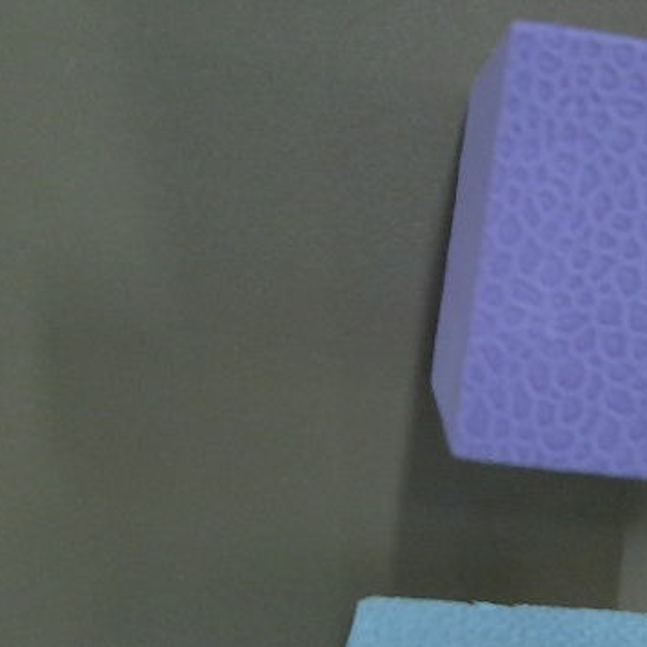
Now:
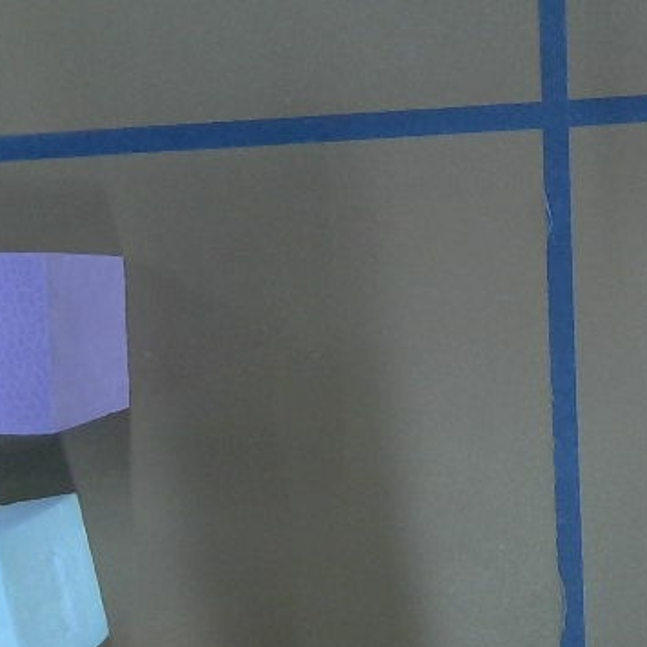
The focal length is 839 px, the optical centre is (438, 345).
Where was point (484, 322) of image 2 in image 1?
out of view
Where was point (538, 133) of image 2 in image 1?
out of view
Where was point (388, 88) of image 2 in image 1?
out of view
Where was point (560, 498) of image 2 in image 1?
out of view
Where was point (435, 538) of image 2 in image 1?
out of view
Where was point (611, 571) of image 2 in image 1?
out of view
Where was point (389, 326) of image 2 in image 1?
out of view
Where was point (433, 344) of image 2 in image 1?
out of view
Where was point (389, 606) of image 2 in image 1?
out of view
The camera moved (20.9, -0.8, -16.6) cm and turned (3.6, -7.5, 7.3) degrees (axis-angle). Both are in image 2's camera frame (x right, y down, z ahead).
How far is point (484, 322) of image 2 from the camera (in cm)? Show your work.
In image 1: out of view, so can't triangulate
Depth ~ 32.9 cm
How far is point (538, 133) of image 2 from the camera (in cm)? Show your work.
In image 1: out of view, so can't triangulate
Depth ~ 32.1 cm
